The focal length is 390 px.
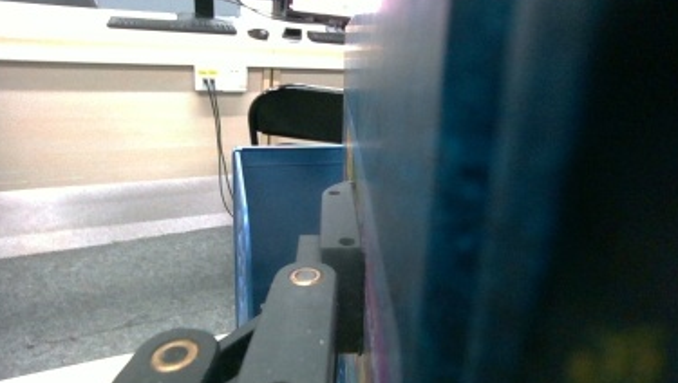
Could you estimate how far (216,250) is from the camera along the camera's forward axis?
155.1cm

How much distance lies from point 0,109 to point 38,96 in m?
0.109

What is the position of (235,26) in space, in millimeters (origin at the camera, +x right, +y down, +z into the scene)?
(-422, -677, 1582)

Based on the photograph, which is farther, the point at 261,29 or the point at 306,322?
the point at 261,29

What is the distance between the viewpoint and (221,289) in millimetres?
1373

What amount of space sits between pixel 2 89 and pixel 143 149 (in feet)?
1.358

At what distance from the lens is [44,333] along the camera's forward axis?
3.725ft

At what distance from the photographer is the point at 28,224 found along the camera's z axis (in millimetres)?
1502

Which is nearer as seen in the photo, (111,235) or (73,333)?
(73,333)

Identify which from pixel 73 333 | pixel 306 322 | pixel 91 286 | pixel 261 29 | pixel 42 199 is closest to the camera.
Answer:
pixel 306 322

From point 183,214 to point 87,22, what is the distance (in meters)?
0.810

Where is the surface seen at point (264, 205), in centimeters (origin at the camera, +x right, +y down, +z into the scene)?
(-4.9, 0.9, 25.6)

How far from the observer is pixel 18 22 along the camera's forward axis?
1.199 m

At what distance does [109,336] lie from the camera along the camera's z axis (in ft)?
3.799

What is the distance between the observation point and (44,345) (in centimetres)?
110.2

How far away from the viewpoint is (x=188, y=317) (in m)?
1.257

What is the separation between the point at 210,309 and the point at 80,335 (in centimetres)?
37.8
